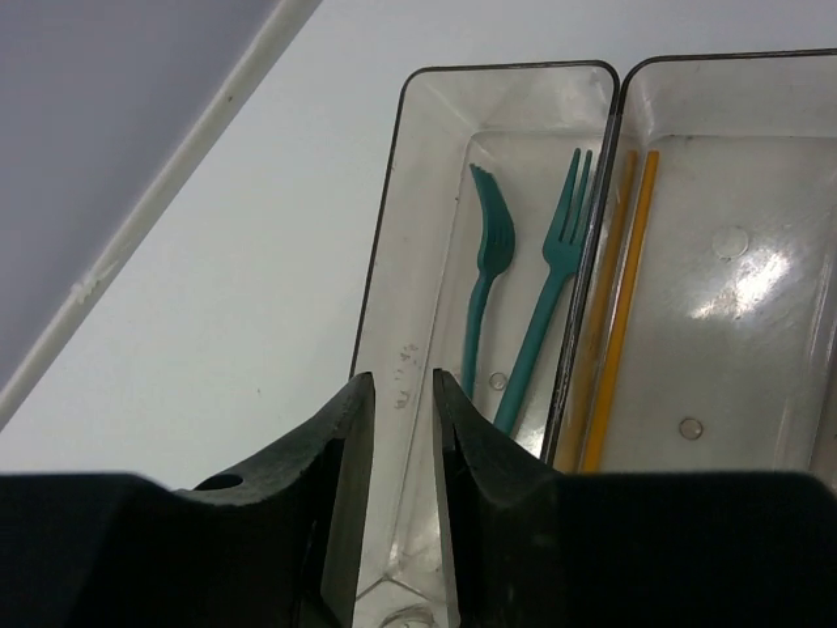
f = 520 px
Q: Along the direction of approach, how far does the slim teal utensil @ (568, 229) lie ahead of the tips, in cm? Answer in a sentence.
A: Moving straight along its axis, the tool tip reaches the level of the slim teal utensil @ (568, 229) after 8.6 cm.
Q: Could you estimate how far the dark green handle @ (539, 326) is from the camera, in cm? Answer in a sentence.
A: Seen from the camera, the dark green handle @ (539, 326) lies at a depth of 21.8 cm.
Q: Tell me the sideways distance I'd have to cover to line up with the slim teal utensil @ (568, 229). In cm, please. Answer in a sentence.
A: The arm's lateral step to align the jaws with the slim teal utensil @ (568, 229) is 6.7 cm right.
